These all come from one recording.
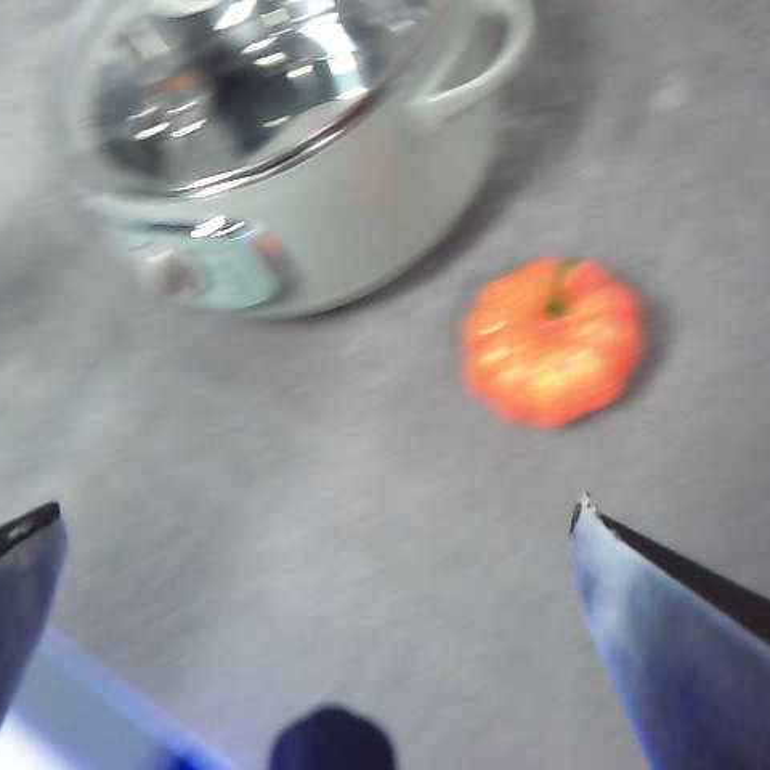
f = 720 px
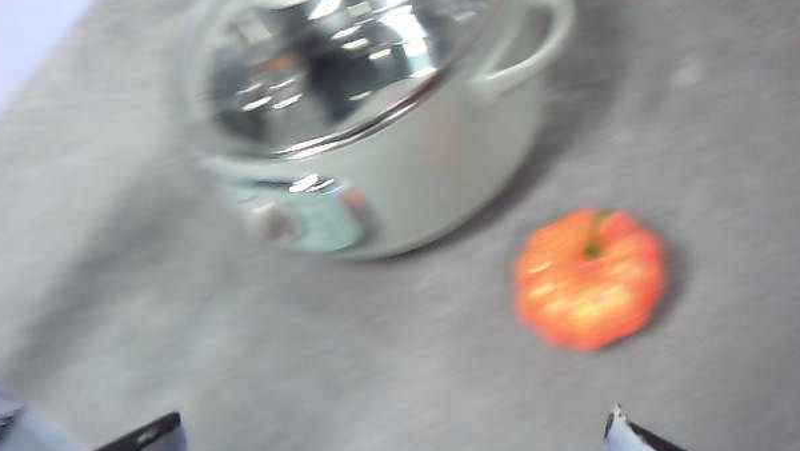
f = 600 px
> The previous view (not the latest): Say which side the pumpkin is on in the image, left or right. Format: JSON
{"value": "right"}
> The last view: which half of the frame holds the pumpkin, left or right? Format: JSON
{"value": "right"}
